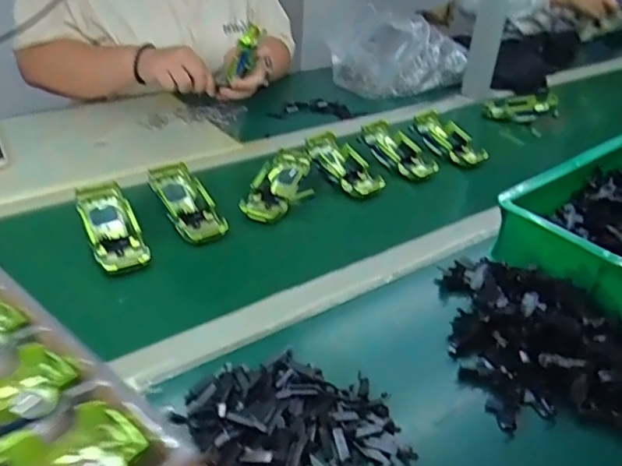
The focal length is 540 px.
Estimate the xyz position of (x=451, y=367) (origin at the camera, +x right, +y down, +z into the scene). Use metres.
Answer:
(0.127, 0.122, 0.487)

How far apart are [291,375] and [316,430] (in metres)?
0.054

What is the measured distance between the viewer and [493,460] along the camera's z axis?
1.345 feet

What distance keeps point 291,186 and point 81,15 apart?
521 mm

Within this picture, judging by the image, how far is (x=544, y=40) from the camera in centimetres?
146.2

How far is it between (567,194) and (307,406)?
1.510 feet

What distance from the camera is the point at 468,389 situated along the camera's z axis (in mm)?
463

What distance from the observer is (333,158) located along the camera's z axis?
0.792 m

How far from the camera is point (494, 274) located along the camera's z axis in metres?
0.548

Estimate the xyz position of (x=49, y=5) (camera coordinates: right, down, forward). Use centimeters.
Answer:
(-43.5, -38.0, 89.6)

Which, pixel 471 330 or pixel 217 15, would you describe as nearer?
pixel 471 330

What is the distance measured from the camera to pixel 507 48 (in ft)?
4.136

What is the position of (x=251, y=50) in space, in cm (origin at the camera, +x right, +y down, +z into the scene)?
(-9.1, -27.8, 82.0)

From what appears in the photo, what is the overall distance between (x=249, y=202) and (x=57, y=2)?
520 millimetres

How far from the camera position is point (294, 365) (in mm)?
463

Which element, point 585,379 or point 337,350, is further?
point 337,350

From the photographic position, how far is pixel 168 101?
94.6 centimetres

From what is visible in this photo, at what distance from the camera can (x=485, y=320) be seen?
1.637 feet

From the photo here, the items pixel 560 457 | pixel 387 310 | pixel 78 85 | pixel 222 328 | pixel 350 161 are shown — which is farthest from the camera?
pixel 78 85

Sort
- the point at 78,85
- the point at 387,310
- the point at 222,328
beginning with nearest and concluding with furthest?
the point at 222,328 < the point at 387,310 < the point at 78,85

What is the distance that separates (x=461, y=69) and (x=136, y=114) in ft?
2.181

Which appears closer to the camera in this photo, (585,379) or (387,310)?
(585,379)

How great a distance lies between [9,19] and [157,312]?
561mm
